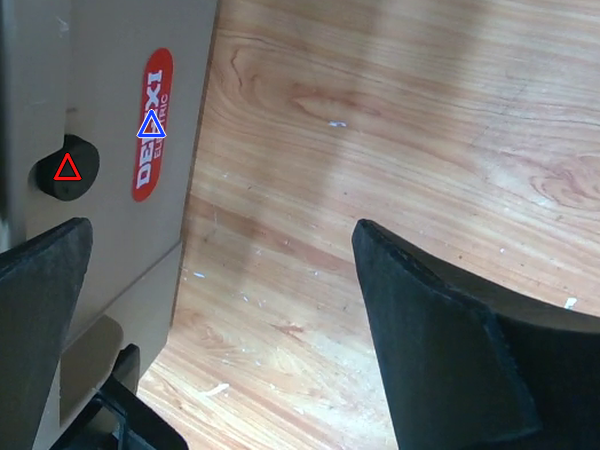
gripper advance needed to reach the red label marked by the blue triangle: 7.3 centimeters
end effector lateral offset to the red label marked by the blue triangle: left: 3.5 centimeters
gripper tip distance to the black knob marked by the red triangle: 5.4 centimeters
